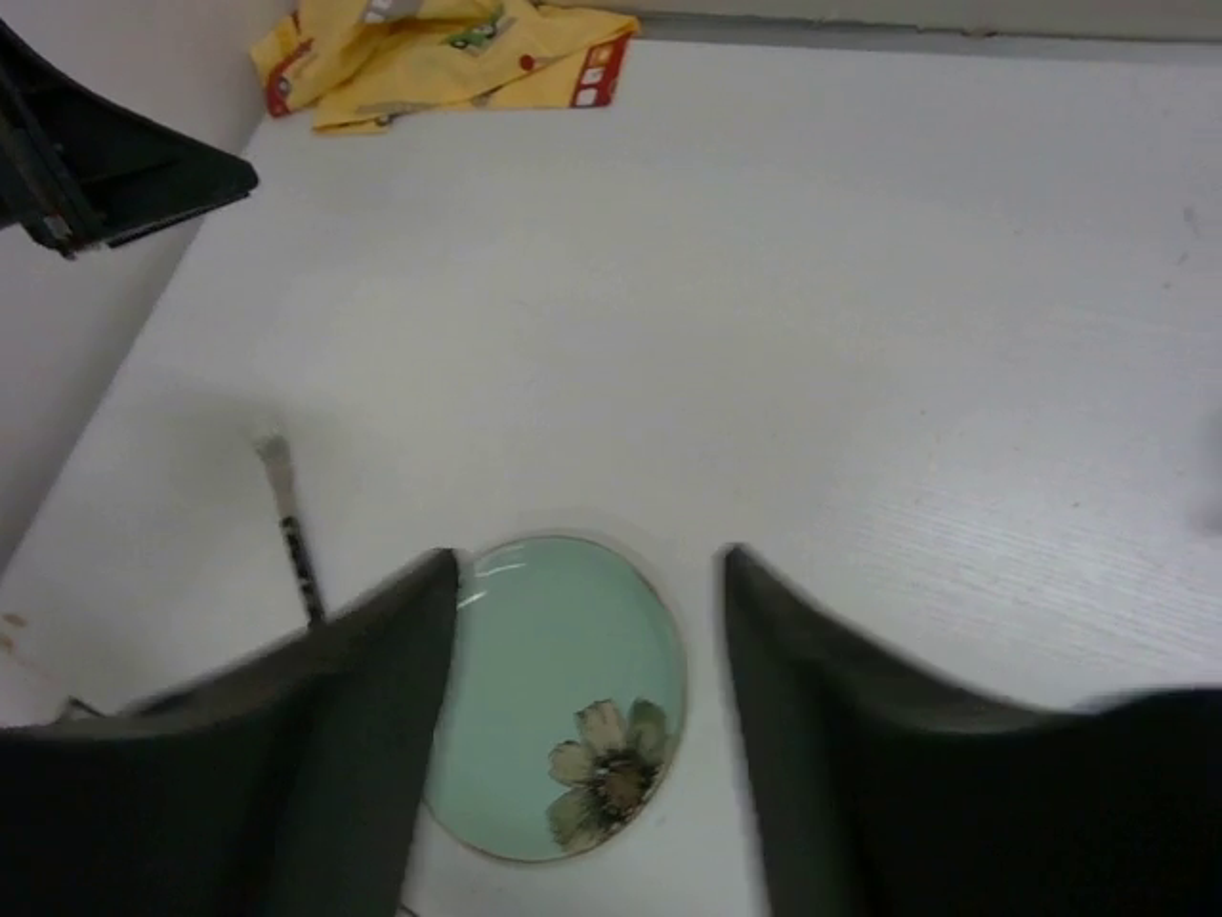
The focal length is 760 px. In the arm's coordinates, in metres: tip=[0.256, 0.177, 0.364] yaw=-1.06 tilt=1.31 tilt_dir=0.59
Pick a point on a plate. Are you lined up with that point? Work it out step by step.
Plate: pixel (564, 688)
Spot straight below the gripper: (788, 720)
Error right in the picture ~ -0.139 m
Error up in the picture ~ 0.025 m
Picture right, in the arm's axes = (cos(yaw), sin(yaw)) = (cos(-1.06), sin(-1.06)) = (0.489, -0.872)
Picture up, in the arm's axes = (-sin(yaw), cos(yaw)) = (0.872, 0.489)
Move = error right * picture right + error up * picture up = -0.139 * (0.489, -0.872) + 0.025 * (0.872, 0.489) = (-0.046, 0.133) m
Goal = tip + move = (0.256, 0.177) + (-0.046, 0.133) = (0.210, 0.310) m
Length of the move = sqrt((-0.046)**2 + 0.133**2) = 0.141 m
Lined up (within 0.02 m)? 0.141 >= 0.02, so no
